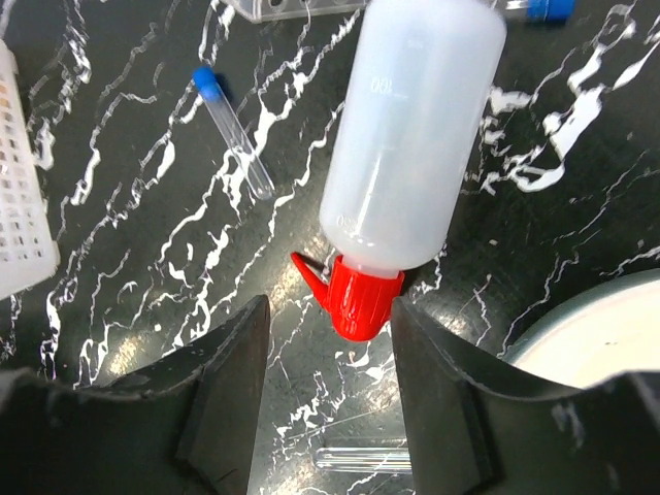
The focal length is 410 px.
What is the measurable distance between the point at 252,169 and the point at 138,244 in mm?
113

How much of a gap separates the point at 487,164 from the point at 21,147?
13.39 inches

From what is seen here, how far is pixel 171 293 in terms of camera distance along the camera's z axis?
0.287m

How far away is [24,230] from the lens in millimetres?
299

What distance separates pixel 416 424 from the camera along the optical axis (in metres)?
0.105

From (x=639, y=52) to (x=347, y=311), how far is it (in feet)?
0.542

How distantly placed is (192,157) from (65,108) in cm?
12.9

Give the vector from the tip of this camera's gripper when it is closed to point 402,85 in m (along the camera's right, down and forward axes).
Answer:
(0.028, -0.083, 0.005)

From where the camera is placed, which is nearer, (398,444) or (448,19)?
(448,19)

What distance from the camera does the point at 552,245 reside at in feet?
0.617

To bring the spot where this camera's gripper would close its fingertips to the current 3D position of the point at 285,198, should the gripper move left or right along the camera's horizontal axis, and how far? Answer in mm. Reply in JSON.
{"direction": "left", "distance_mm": 27}

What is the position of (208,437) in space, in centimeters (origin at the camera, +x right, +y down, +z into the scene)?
(-2.4, 3.6, 7.7)

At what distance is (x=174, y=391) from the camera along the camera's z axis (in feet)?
0.216

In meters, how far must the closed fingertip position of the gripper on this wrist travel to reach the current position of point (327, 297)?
0.053

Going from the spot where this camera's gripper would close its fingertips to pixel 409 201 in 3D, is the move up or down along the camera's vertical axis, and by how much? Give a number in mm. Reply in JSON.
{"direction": "up", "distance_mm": 39}

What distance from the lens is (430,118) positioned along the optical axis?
15.2 centimetres

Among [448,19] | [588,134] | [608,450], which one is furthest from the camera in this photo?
[588,134]

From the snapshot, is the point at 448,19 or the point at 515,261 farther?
the point at 515,261

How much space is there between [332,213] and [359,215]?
15 millimetres

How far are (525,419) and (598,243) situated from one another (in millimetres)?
167

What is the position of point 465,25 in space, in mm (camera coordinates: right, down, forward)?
(47, -81, 144)

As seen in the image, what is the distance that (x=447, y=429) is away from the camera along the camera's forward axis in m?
0.076

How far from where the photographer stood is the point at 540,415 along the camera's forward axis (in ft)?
0.147

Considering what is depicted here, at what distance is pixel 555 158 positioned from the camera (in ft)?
0.600

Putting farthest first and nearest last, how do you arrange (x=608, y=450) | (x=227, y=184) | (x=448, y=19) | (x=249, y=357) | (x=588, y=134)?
(x=227, y=184) > (x=588, y=134) > (x=448, y=19) > (x=249, y=357) > (x=608, y=450)

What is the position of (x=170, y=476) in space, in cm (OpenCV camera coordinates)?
(-2.7, 3.7, 6.5)

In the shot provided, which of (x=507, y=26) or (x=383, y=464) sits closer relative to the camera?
(x=507, y=26)
